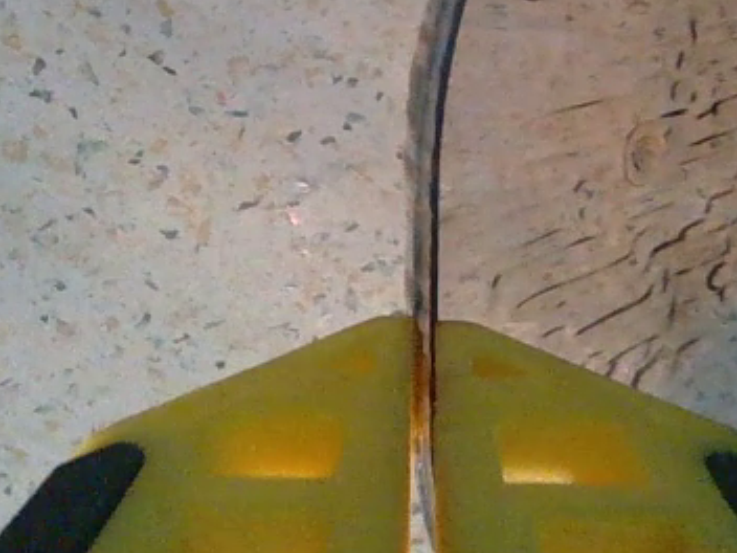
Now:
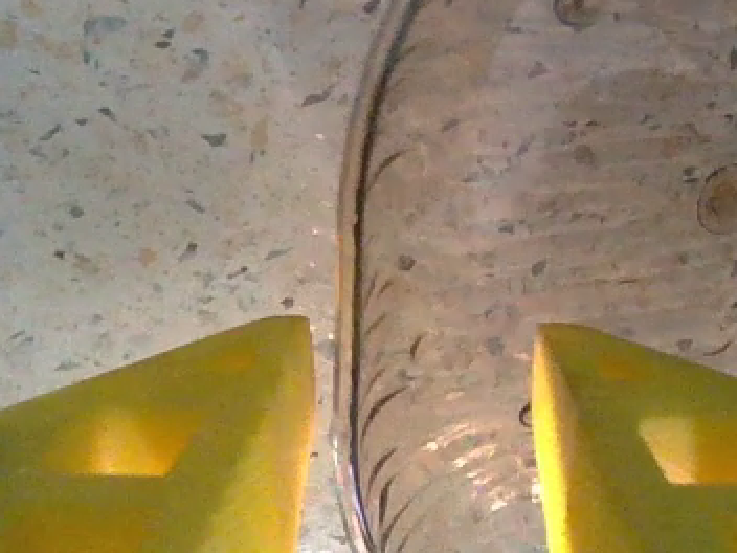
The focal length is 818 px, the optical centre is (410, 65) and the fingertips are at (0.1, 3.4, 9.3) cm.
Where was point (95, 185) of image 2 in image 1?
[76, 265]
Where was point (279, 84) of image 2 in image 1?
[220, 193]
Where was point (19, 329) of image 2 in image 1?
[8, 377]
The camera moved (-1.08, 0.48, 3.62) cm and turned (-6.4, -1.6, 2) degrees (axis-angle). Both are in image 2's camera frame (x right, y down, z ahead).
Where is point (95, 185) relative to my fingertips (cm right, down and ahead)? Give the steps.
Same point in image 1: (76, 265)
Lens distortion: small
With the camera's turn undone = (76, 265) rotated by (6.4, 1.6, -2) degrees = (114, 179)
Shift in x = 114 - 95 = 19 px
Pixels from centre = 114 - 410 = -296 px
Depth = (focal length * move right - pixels from centre * move ahead) / shift = (818 * (-1.08) - (-296) * 3.62) / 19 = (-883.44 - (-1071.52)) / 19 = 188.08 / 19 = 9.9 cm
Right of the camera = (x - centre x) * depth / focal length = (95 - 410) * 9.9 / 818 = -3.8 cm
Down from the camera = (y - centre y) * depth / focal length = (185 - 65) * 9.9 / 818 = 1.5 cm
Offset = (right, down, depth) - fingertips = (-3.8, 1.5, 9.9) - (0.1, 3.4, 9.3) = (-3.9, -1.9, 0.6) cm
Between the fingers? maybe
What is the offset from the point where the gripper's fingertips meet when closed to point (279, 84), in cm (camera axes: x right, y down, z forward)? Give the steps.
Same point in image 1: (220, 193)
Lens distortion: small
With the camera's turn undone = (220, 193) rotated by (6.4, 1.6, -2) degrees = (249, 106)
Shift in x = 249 - 279 = -30 px
Pixels from centre = 249 - 410 = -161 px
Depth = (focal length * move right - pixels from centre * move ahead) / shift = (818 * (-1.08) - (-161) * 3.62) / (-30) = (-883.44 - (-582.82)) / (-30) = -300.62 / (-30) = 10.0 cm
Right of the camera = (x - centre x) * depth / focal length = (279 - 410) * 10.0 / 818 = -1.6 cm
Down from the camera = (y - centre y) * depth / focal length = (84 - 65) * 10.0 / 818 = 0.2 cm
Offset = (right, down, depth) - fingertips = (-1.6, 0.2, 10.0) - (0.1, 3.4, 9.3) = (-1.7, -3.2, 0.7) cm
Between the fingers? no
